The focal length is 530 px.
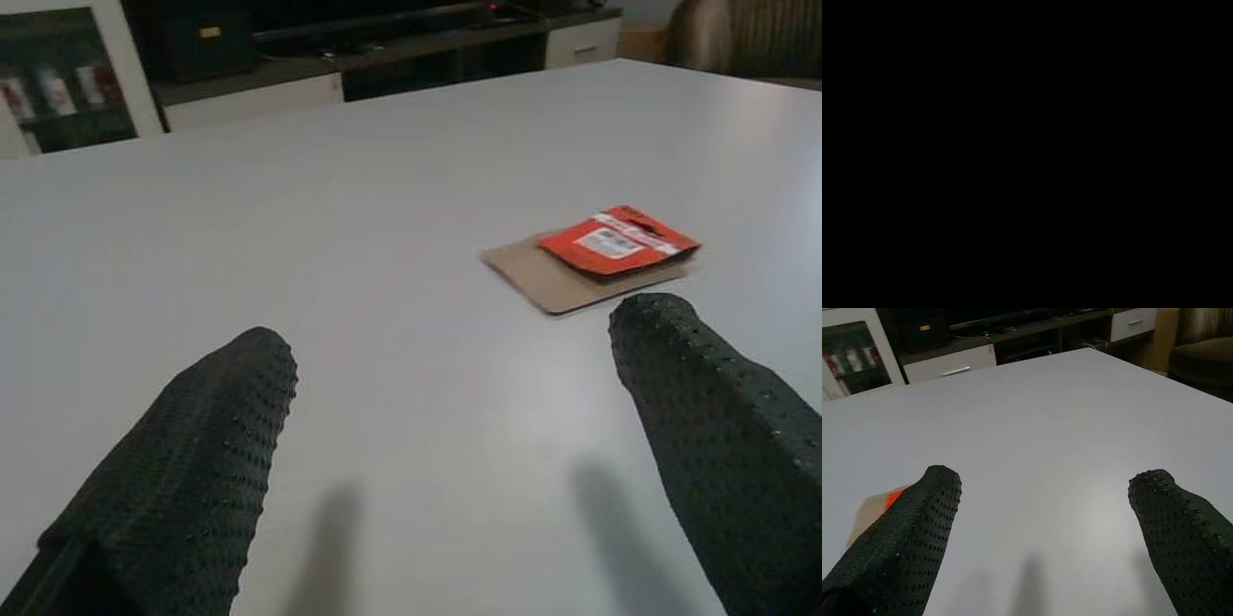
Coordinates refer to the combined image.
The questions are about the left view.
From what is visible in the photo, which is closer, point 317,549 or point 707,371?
point 707,371

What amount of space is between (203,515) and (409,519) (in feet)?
0.31

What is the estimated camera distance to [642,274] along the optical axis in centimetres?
25.6

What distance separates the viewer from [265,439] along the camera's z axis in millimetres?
79

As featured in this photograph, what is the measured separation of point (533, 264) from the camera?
0.882ft

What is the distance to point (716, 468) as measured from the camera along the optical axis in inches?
2.89

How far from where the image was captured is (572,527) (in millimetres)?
147

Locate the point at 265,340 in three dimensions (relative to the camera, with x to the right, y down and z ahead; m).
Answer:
(-0.024, 0.005, 0.084)

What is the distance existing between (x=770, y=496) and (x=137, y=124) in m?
1.35

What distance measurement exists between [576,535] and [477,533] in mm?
27

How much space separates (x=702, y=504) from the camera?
0.245 feet

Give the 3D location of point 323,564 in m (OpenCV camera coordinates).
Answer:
(-0.025, 0.070, 0.143)

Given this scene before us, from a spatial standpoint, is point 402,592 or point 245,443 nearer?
point 245,443

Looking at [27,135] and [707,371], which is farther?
[27,135]

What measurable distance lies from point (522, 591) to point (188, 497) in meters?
0.10

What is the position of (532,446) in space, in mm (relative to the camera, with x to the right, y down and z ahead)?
(38, 45, 171)

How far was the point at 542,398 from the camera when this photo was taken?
19.0 centimetres

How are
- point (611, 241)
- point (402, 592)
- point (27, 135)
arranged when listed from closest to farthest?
point (402, 592)
point (611, 241)
point (27, 135)

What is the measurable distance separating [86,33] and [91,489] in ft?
4.33

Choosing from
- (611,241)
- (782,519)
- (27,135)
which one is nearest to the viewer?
(782,519)

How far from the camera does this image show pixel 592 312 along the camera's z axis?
23.6 centimetres

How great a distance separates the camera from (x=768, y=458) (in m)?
0.07

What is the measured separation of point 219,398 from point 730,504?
7.2 centimetres
